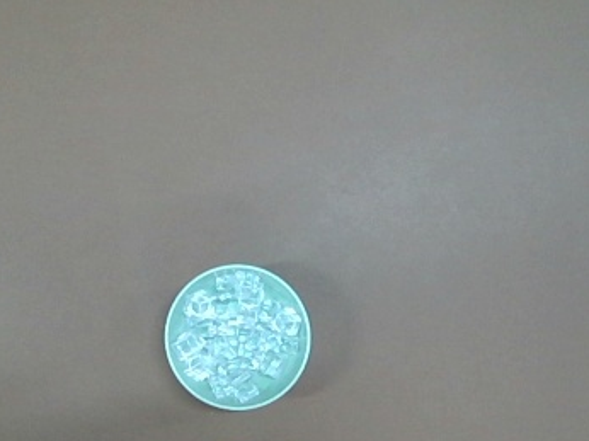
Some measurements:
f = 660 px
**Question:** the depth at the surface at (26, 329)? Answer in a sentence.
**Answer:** The range from the camera to the surface at (26, 329) is 65.1cm.

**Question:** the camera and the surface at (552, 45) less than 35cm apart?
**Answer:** No

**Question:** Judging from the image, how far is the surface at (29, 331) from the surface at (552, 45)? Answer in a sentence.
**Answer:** Taking depth into account, the surface at (29, 331) and the surface at (552, 45) are 59.1cm apart.

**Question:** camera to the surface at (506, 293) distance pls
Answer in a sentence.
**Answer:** The camera is separated from the surface at (506, 293) by 64.9cm.

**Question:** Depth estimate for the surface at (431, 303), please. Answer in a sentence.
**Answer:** The z-distance from the camera to the surface at (431, 303) is 64.9cm.

